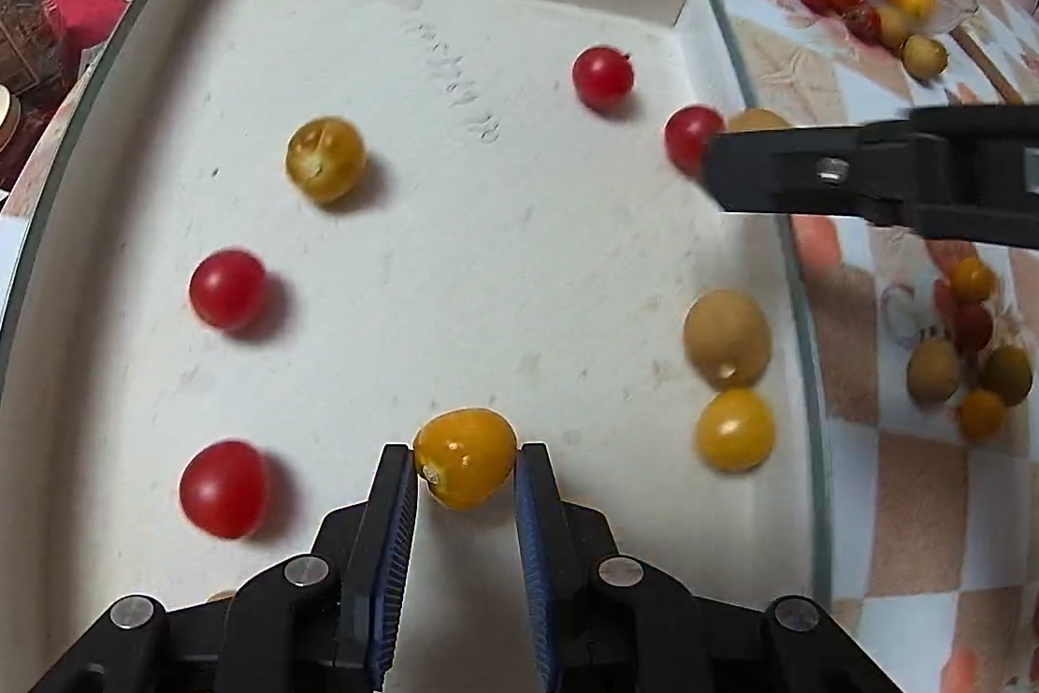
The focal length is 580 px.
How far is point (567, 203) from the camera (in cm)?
17.7
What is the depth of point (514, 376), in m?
0.16
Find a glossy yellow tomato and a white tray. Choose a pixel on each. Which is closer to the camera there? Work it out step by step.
Glossy yellow tomato: at (468, 448), depth ~ 11.5 cm
White tray: at (525, 258), depth ~ 16.8 cm
Compare the depths: 11.5 < 16.8
Closer to the camera: glossy yellow tomato
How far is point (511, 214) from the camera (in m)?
0.17
